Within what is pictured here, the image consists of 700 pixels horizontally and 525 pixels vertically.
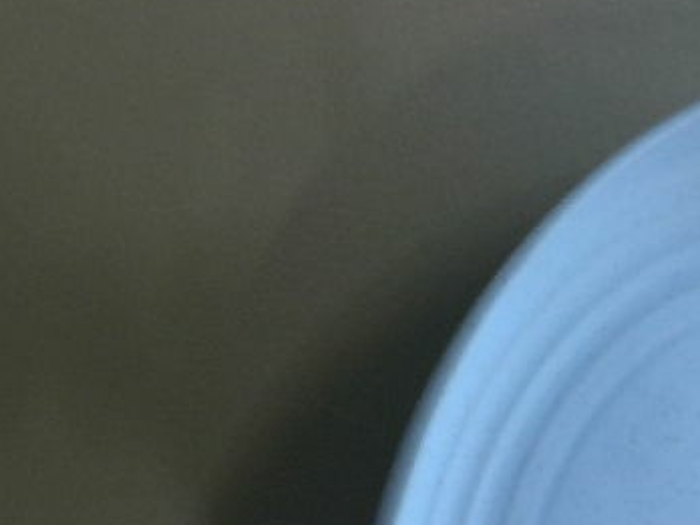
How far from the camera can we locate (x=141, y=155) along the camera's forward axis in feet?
0.599

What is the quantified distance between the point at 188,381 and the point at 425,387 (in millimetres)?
49

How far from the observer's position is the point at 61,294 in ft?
0.586

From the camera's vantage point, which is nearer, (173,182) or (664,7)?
(173,182)

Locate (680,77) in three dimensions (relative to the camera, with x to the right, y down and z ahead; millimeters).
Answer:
(74, -41, 213)

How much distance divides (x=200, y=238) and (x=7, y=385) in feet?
0.153

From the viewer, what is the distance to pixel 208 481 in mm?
186

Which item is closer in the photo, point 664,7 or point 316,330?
point 316,330

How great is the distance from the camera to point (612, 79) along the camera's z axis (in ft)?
0.686

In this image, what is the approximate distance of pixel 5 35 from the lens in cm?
17.6

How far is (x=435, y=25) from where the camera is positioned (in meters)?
0.198

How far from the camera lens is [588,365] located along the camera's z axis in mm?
191

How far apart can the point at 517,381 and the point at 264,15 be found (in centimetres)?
8.8

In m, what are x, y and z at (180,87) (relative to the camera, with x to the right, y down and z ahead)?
(-0.034, -0.035, 0.185)

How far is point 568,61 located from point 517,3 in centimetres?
1.7

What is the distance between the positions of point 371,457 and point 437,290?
0.122 ft

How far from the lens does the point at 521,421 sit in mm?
184

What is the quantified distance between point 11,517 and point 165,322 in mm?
47

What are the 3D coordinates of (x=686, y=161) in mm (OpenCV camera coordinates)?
(66, -20, 188)

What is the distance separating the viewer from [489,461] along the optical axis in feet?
0.595
